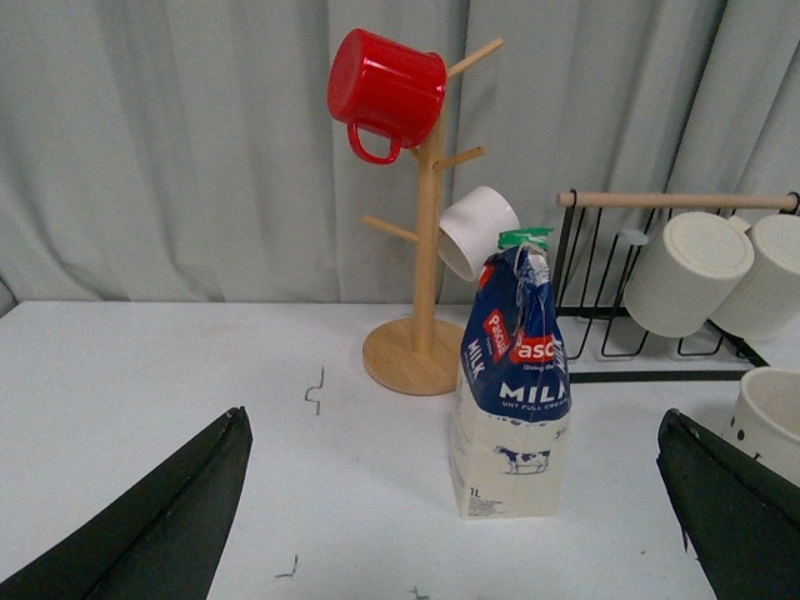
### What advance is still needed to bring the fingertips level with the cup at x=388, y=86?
31.3 cm

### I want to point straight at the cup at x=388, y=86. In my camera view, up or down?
up

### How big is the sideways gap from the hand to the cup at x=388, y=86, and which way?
1.7 cm left

